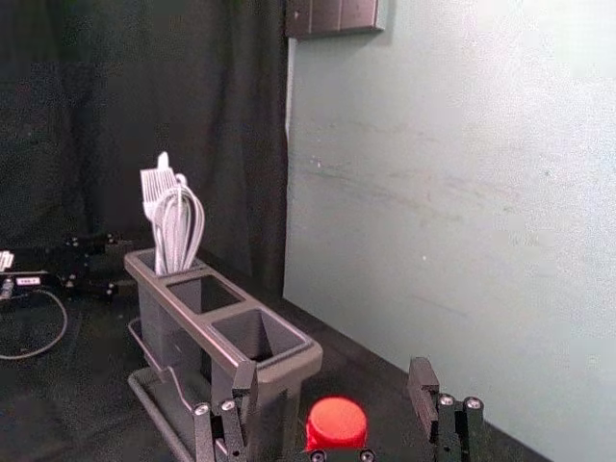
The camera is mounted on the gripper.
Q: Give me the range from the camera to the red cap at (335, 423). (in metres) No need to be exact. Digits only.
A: 0.19
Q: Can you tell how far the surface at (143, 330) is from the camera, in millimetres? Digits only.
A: 394
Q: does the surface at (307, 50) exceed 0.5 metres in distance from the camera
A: yes
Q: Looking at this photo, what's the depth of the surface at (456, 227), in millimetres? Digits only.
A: 716
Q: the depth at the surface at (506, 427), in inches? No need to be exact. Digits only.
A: 28
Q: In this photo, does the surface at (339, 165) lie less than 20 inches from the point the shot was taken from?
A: no
